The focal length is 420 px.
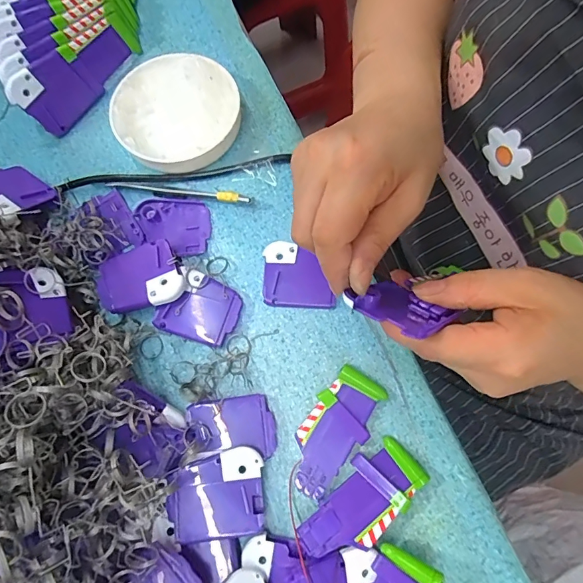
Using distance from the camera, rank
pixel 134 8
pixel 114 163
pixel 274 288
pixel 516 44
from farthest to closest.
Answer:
1. pixel 134 8
2. pixel 114 163
3. pixel 274 288
4. pixel 516 44

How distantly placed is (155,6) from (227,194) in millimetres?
229

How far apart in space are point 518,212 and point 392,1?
7.09 inches

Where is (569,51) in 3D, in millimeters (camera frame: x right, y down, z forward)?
(134, -116, 203)

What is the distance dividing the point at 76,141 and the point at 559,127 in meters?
0.372

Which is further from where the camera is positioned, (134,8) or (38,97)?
(134,8)

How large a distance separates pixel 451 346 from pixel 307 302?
5.23 inches

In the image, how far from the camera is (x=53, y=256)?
29.7 cm

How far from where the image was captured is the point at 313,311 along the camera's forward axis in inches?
12.86

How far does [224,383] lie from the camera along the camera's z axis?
0.314 meters

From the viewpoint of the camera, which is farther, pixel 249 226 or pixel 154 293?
pixel 249 226

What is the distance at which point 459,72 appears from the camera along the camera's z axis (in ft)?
0.884

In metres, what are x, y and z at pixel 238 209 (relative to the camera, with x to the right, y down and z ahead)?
(-0.045, -0.068, 0.351)

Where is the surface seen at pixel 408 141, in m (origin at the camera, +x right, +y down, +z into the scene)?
(0.060, -0.077, 0.216)

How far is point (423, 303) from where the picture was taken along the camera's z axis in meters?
0.237

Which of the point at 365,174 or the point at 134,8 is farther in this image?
the point at 134,8

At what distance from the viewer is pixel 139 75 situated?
364 millimetres

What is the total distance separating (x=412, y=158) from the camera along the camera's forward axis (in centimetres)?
21.5

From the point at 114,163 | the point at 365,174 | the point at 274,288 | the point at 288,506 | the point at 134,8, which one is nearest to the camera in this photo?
the point at 365,174

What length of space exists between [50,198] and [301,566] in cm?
32.7

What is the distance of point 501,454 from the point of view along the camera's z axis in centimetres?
43.5

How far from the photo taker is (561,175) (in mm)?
232

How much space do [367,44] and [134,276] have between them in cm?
23.8
